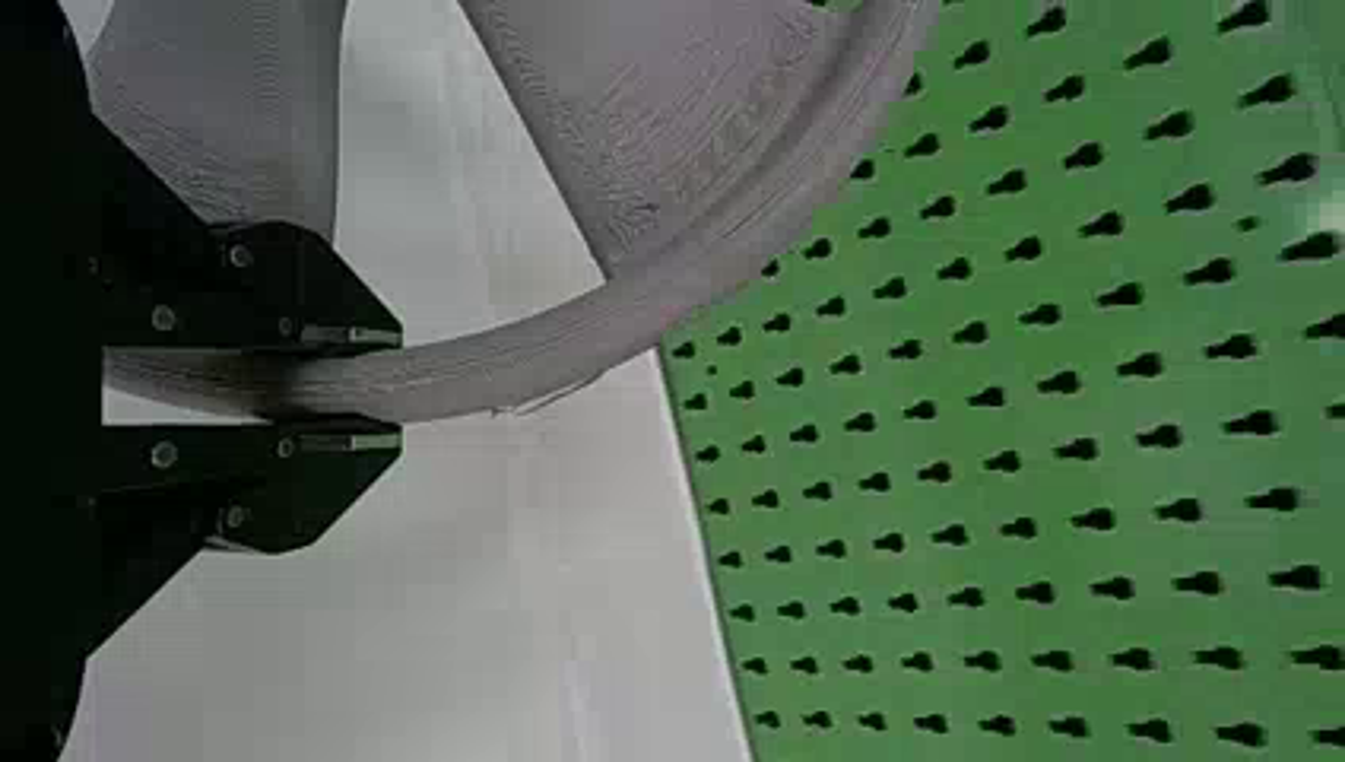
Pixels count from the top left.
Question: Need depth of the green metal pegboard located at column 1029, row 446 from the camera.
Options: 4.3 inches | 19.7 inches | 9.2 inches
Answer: 19.7 inches

